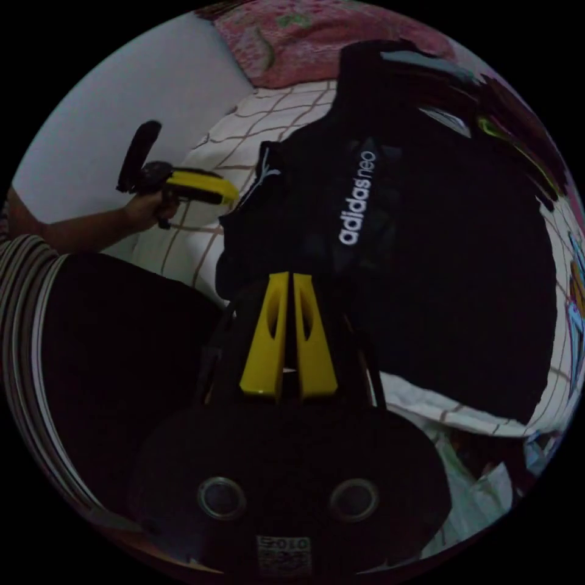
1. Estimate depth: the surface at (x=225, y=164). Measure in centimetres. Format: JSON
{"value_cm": 43.7}
